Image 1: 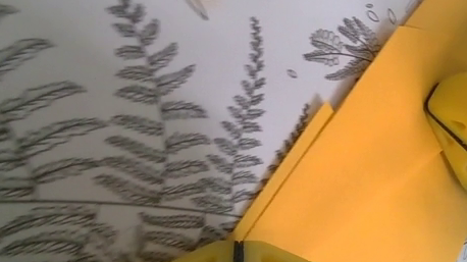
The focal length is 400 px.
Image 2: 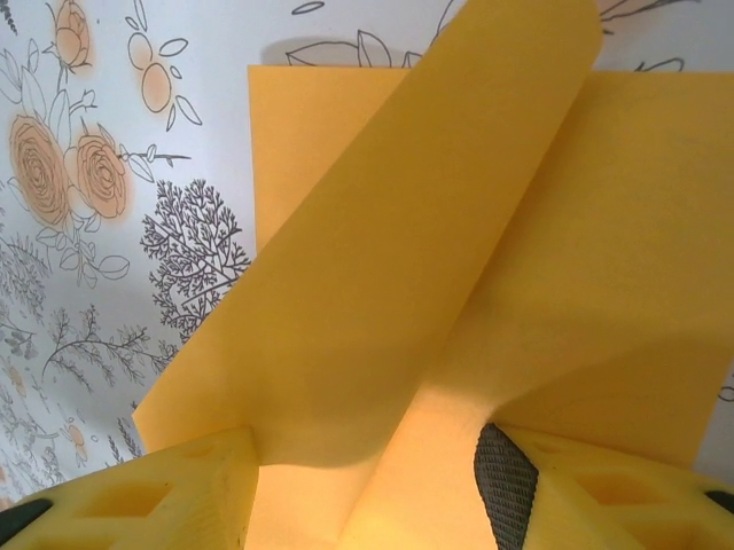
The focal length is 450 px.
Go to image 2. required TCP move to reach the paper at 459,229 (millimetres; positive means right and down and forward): (+13, -47, +0)
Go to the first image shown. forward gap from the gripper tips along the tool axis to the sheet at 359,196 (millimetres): 31
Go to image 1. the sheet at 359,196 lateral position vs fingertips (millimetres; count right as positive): +38
